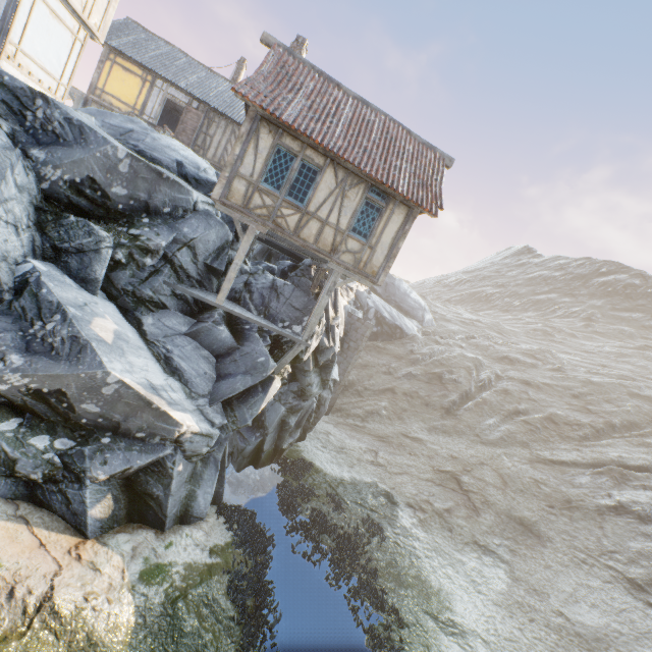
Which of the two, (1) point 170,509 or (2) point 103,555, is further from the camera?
(1) point 170,509

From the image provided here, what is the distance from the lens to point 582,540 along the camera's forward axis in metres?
16.3

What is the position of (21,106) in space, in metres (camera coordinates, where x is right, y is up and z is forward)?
(-6.89, 4.97, 7.39)

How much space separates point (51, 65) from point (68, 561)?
16.1m

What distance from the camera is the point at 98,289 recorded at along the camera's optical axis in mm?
8812

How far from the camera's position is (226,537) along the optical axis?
1048 centimetres

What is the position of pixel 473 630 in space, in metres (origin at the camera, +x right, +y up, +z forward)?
(5.02, -10.38, 11.12)

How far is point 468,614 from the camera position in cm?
1167

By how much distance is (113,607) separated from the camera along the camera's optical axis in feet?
22.0

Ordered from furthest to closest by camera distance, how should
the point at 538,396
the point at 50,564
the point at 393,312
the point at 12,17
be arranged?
1. the point at 393,312
2. the point at 538,396
3. the point at 12,17
4. the point at 50,564

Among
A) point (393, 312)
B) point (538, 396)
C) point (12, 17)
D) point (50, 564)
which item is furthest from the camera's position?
point (393, 312)

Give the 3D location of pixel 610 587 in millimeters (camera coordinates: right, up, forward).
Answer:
(12208, -11203, 13977)

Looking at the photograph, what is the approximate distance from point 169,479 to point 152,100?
70.3 feet

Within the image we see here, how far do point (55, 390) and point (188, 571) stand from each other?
18.4ft

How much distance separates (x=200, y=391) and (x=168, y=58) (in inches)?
863

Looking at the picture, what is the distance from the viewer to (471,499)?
706 inches

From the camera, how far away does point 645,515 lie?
17547mm

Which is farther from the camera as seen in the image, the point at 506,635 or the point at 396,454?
the point at 396,454

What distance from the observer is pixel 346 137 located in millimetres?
10969

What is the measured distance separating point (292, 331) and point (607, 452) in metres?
25.7

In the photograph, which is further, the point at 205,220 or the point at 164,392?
the point at 205,220

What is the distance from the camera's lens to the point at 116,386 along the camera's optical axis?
777 centimetres

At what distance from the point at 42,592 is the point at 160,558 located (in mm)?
2589
